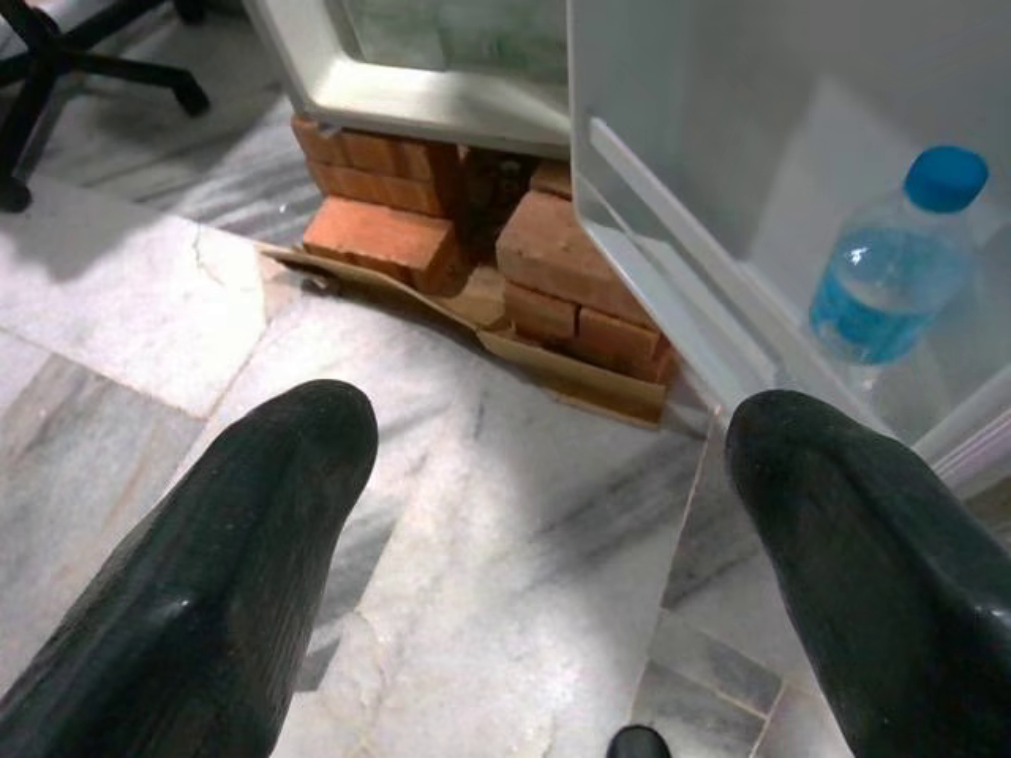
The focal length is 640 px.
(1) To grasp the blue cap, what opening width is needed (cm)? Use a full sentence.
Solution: Edge to edge, the blue cap spans 3.0cm.
